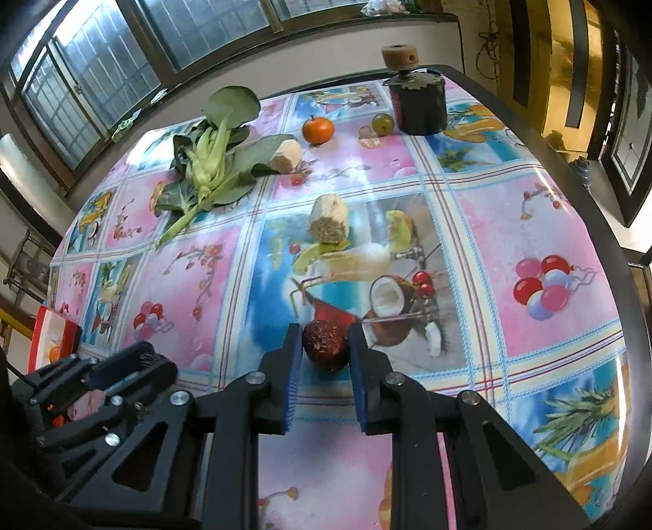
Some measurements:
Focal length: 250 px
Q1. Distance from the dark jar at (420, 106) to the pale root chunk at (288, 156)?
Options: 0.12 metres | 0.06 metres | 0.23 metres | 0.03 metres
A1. 0.12 metres

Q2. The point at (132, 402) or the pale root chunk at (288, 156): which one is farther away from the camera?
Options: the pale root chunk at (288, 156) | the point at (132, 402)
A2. the pale root chunk at (288, 156)

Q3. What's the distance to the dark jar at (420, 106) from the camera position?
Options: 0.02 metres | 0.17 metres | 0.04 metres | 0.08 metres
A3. 0.17 metres

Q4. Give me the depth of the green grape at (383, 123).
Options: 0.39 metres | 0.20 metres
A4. 0.20 metres

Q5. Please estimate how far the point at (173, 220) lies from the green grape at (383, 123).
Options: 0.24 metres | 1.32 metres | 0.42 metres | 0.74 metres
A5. 0.24 metres

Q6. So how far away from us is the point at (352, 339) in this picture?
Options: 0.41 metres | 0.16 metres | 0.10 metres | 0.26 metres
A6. 0.10 metres

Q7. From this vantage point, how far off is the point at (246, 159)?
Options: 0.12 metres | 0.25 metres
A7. 0.25 metres

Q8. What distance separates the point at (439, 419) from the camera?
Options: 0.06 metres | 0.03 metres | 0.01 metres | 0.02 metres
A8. 0.06 metres

